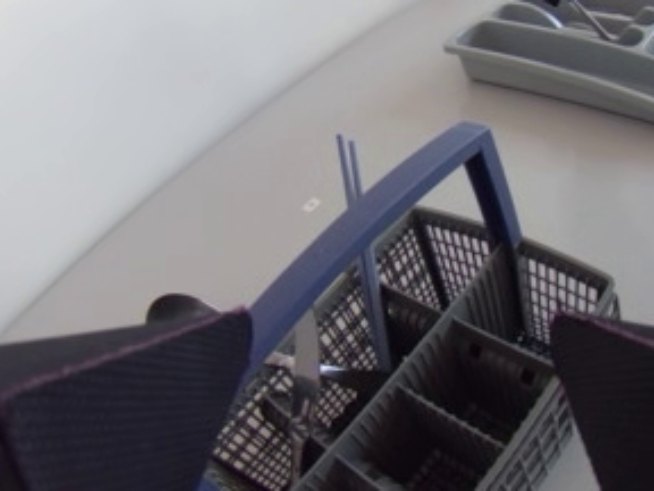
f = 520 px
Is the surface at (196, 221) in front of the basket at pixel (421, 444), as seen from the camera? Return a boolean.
False
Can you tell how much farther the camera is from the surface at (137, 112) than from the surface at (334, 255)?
492 mm
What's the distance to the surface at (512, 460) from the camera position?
211 mm
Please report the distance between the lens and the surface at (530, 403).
269 mm
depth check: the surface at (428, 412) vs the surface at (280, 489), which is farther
The surface at (280, 489)
